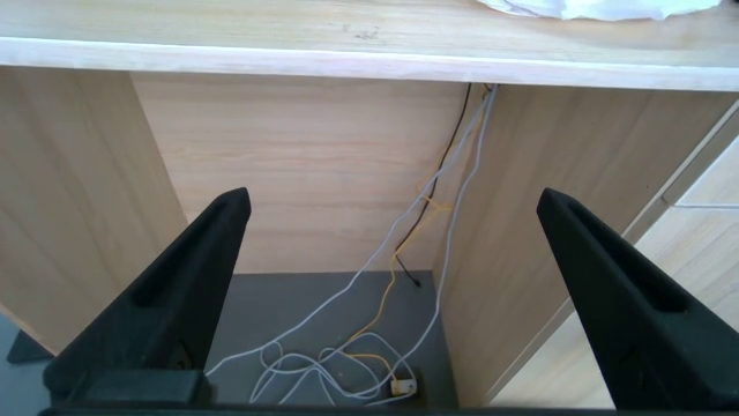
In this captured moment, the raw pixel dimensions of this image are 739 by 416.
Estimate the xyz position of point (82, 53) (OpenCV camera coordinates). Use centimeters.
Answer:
(-20.2, -11.9, 26.9)

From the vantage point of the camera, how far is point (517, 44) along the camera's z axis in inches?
11.63

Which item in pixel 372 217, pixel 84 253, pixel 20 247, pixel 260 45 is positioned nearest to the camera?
pixel 260 45

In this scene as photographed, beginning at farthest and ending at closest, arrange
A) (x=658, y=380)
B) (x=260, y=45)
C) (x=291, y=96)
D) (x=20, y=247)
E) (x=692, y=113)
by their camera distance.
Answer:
(x=291, y=96) > (x=20, y=247) > (x=692, y=113) > (x=260, y=45) > (x=658, y=380)

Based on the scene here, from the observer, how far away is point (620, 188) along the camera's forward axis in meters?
0.461

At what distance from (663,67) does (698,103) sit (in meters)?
0.106

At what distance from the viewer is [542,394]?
2.634ft

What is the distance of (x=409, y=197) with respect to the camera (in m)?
0.992

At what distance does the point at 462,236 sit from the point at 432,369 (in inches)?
15.06

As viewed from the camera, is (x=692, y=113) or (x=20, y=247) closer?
(x=692, y=113)

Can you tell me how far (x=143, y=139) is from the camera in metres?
0.757

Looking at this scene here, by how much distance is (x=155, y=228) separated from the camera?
2.613 ft

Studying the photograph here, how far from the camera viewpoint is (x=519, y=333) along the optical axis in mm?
700

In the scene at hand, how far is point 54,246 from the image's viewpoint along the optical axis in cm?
53.9

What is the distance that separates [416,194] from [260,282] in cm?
54.4

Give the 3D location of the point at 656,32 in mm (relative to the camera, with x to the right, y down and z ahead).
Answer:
(243, -159, 316)

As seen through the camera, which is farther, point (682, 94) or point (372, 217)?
point (372, 217)

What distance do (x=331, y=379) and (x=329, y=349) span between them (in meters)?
0.078

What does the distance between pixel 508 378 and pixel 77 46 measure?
79.8 cm

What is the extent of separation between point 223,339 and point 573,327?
872mm

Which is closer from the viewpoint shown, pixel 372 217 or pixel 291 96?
pixel 291 96

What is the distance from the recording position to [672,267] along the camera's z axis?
48.9 cm

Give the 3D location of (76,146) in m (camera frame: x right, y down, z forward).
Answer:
(-0.438, -0.114, 0.572)
